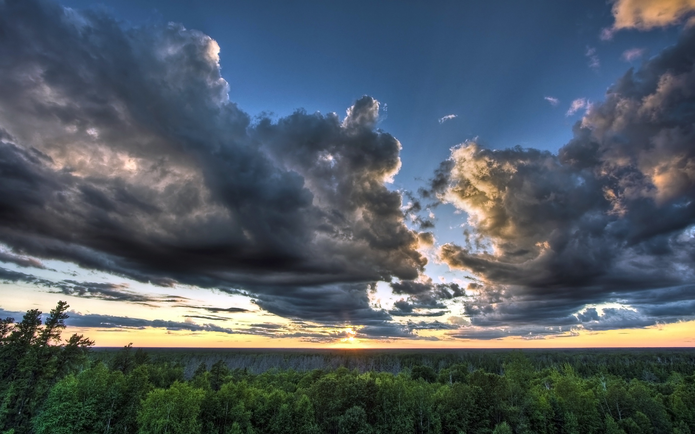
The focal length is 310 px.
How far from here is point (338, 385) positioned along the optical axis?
7619cm

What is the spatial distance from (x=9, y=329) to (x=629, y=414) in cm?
14078

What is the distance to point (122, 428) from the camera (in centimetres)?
6166

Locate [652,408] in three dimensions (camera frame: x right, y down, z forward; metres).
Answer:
(70.56, 44.29, 72.25)

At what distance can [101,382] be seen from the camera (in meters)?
62.9

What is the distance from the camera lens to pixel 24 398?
58.3 m

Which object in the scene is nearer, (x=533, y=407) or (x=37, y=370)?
(x=37, y=370)

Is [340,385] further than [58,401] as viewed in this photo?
Yes

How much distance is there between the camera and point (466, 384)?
78.9 m

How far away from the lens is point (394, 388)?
76.2 meters

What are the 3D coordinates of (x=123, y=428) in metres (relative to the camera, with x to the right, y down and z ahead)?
(-43.93, 41.65, 61.44)

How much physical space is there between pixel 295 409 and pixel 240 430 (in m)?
13.6

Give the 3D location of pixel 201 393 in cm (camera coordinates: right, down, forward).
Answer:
(-2975, 3586, 6353)

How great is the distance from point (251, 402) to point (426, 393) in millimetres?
42011

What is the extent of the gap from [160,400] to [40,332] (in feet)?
107

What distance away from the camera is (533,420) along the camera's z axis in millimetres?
72062

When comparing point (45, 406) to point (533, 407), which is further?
point (533, 407)

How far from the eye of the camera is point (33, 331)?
6469 cm

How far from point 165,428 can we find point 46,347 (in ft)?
106

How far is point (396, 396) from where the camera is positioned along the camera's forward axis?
75.3 m

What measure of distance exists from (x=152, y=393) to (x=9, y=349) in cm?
3059
